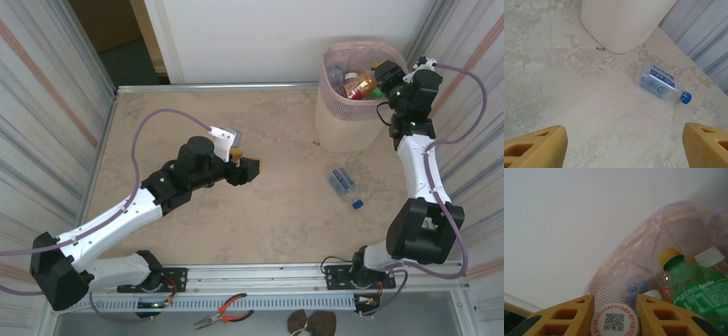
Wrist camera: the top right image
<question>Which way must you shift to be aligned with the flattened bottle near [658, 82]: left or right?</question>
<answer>right</answer>
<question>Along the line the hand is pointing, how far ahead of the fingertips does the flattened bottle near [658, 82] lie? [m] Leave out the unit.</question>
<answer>0.298</answer>
